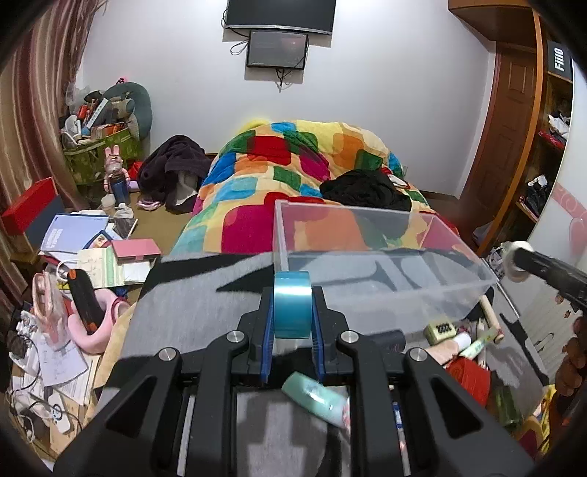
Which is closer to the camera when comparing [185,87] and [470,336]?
[470,336]

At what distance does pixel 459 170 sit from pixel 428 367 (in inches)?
106.42

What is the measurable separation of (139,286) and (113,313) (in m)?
0.15

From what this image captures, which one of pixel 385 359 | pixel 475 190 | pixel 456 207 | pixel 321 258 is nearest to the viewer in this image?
pixel 385 359

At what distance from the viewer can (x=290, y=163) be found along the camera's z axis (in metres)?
0.77

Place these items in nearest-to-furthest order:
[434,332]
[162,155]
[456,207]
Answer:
[434,332] → [162,155] → [456,207]

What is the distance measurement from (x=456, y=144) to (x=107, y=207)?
2.76 metres

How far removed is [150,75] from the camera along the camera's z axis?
1111 mm

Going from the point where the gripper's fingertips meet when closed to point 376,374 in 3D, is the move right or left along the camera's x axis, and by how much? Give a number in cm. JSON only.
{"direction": "right", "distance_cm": 2.4}

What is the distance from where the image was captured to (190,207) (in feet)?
2.69

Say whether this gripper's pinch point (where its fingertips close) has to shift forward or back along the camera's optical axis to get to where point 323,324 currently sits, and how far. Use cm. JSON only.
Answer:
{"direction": "back", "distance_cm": 4.8}

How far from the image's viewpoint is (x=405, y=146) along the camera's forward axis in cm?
175.5

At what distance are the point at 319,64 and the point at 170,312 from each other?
1740mm

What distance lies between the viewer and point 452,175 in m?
1.97

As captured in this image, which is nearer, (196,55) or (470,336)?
(470,336)

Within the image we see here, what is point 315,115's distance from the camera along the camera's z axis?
5.080 feet

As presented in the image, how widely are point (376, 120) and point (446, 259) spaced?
1.70 meters

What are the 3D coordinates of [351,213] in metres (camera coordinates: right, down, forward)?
(0.077, -0.031, 0.297)

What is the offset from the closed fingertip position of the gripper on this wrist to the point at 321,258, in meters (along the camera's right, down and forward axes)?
(0.039, -0.004, 0.183)

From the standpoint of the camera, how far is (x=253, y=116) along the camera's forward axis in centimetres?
150.4

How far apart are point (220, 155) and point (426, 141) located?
74.27 inches

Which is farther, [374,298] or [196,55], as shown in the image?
[196,55]

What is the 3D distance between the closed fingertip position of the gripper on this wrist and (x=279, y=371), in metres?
0.09

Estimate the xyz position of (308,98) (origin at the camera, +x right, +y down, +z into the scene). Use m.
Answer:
(0.109, -1.030, 1.453)

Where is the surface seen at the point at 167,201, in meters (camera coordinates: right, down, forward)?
(-0.518, -0.145, 0.814)

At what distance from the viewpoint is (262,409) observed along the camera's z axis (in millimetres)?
138

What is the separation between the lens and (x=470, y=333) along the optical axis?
0.21 meters
